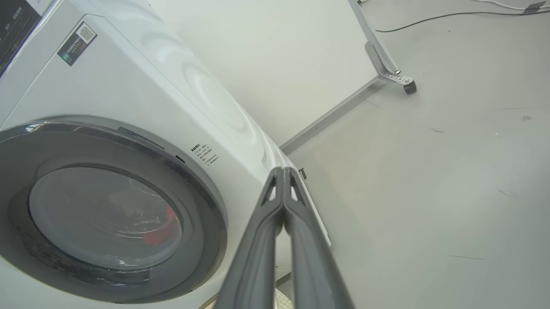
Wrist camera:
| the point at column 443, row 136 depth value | 24.1 inches. |
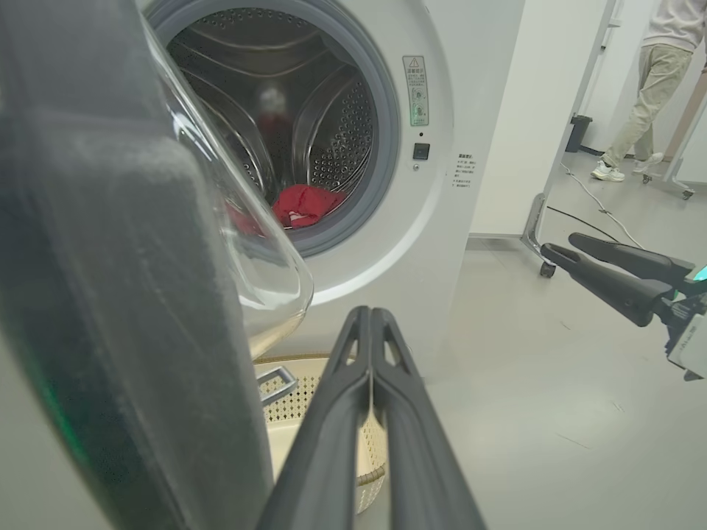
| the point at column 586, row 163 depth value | 102.5 inches. |
